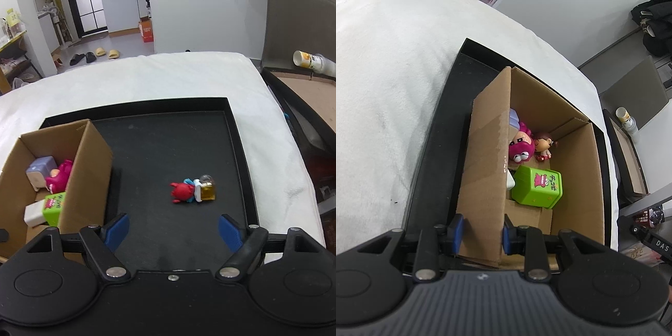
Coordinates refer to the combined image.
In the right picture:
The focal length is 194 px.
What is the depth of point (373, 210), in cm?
16.8
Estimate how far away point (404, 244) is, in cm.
8.8
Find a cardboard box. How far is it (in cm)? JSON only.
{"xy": [484, 160], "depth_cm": 16.3}
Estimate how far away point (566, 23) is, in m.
1.10
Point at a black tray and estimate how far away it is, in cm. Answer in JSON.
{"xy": [432, 155], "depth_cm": 21.5}
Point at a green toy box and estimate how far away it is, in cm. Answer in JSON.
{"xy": [536, 189], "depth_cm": 21.7}
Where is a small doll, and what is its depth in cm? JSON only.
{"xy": [544, 147], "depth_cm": 27.0}
